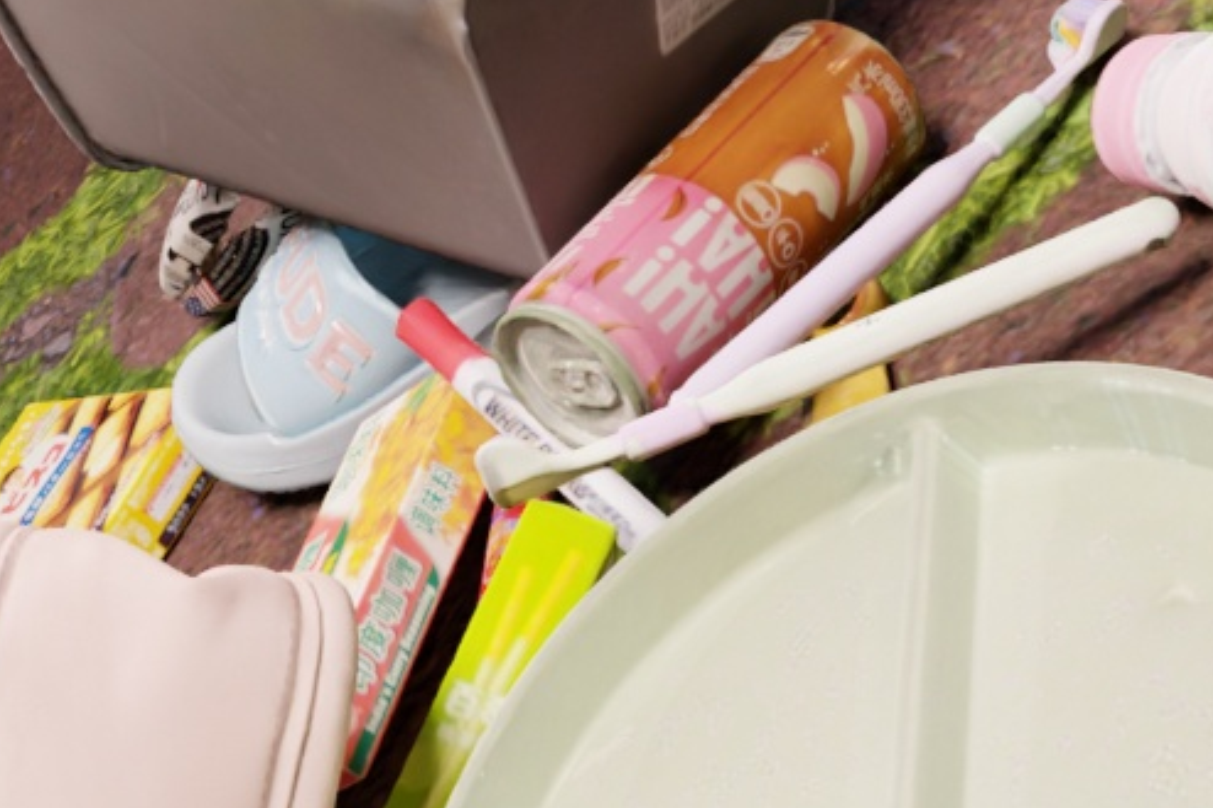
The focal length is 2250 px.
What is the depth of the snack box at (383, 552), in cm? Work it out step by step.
Edge pixels: (490, 428), (343, 779)
True span across the view ~ 12.1 cm
Apparent span = sqrt((490 - 343)**2 + (779 - 428)**2) = 381 px
Distance = focal length * true span / apparent span = 2250 * 12.1 / 381 = 71.5 cm
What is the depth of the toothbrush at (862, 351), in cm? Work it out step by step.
Edge pixels: (486, 480), (1182, 223)
True span across the view ~ 19.2 cm
Apparent span = sqrt((1182 - 486)**2 + (480 - 223)**2) = 742 px
Distance = focal length * true span / apparent span = 2250 * 19.2 / 742 = 58.2 cm
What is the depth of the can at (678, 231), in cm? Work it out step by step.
Edge pixels: (531, 413), (895, 57)
True span across the view ~ 15.0 cm
Apparent span = sqrt((895 - 531)**2 + (413 - 57)**2) = 509 px
Distance = focal length * true span / apparent span = 2250 * 15.0 / 509 = 66.3 cm
